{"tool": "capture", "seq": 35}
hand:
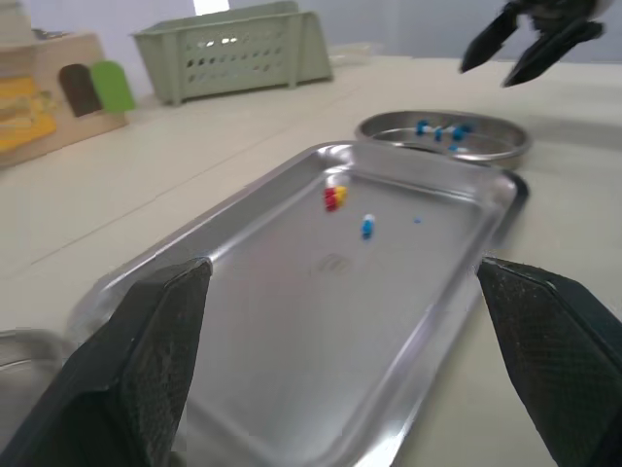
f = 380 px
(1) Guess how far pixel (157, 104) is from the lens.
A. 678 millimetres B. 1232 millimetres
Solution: A. 678 millimetres
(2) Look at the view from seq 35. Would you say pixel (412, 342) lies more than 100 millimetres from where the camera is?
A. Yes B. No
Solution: A. Yes
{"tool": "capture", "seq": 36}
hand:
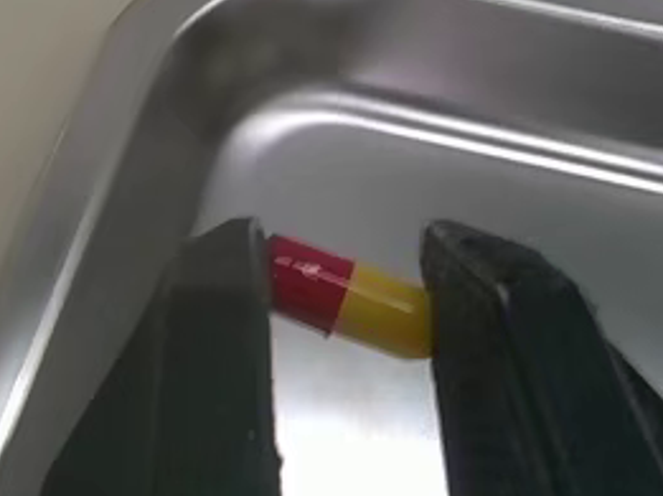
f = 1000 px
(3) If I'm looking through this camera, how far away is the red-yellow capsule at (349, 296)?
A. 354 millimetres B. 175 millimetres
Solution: B. 175 millimetres
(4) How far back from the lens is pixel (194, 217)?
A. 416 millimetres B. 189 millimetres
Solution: B. 189 millimetres
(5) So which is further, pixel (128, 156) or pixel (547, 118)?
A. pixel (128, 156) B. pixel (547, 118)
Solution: B. pixel (547, 118)
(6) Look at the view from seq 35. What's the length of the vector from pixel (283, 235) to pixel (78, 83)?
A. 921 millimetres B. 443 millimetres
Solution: B. 443 millimetres
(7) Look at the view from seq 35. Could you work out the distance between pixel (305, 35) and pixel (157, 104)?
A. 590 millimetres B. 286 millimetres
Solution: B. 286 millimetres
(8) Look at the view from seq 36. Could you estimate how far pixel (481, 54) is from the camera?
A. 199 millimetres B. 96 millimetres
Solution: A. 199 millimetres
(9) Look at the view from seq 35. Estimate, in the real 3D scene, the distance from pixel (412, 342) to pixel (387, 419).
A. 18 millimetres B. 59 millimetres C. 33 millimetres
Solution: B. 59 millimetres
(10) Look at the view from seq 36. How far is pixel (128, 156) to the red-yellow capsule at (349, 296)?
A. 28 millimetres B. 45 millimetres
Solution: B. 45 millimetres
